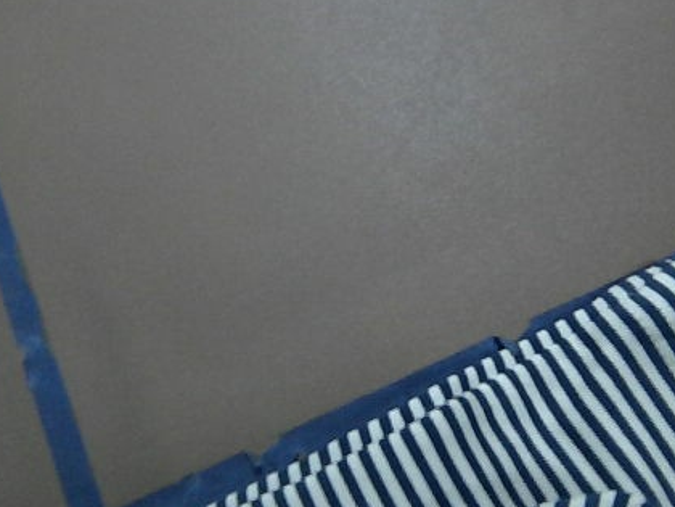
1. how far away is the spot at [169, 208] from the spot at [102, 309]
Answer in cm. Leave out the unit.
3.9
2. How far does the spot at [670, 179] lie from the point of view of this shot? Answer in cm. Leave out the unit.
23.1
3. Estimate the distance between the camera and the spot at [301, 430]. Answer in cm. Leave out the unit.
22.0
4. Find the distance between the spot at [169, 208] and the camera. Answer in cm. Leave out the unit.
24.4
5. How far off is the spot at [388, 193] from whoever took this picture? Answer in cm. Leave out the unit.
23.9
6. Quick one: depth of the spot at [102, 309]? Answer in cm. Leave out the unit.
23.6
